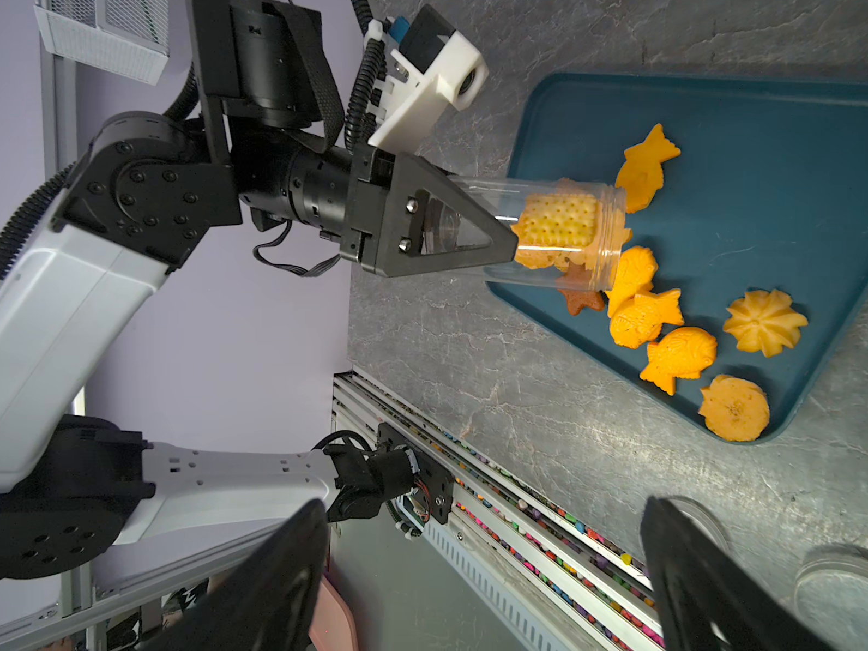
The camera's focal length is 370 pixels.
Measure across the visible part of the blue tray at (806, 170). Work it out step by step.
True size ≈ 31.7 cm
Edges: (534, 89), (867, 291)
Size in pixels = √((867 − 534)² + (291 − 89)²) = 389 px
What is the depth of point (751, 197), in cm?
25.8
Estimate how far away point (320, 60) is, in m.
0.20
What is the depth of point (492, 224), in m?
0.19
